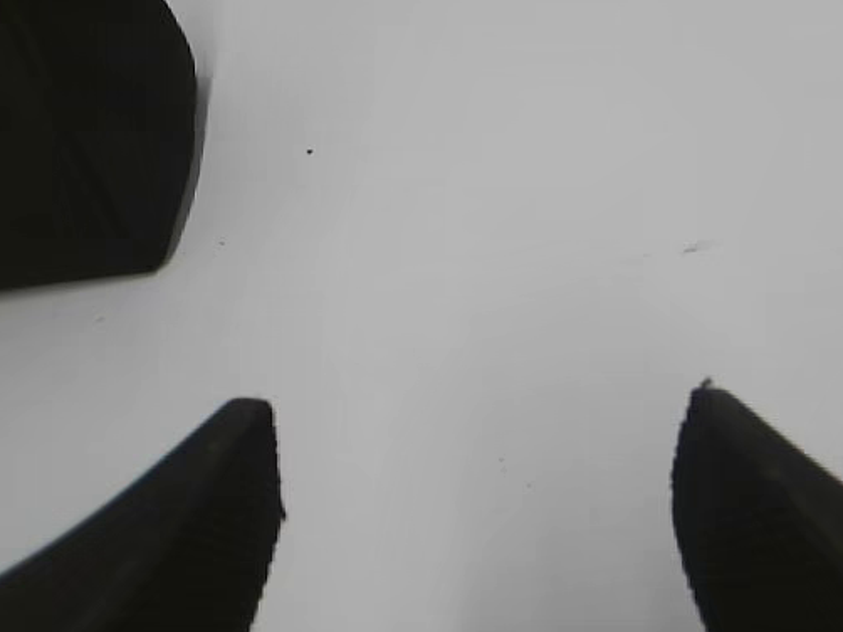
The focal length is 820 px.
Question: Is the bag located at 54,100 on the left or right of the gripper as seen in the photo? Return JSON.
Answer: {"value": "left"}

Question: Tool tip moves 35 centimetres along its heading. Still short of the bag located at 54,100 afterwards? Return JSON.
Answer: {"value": false}

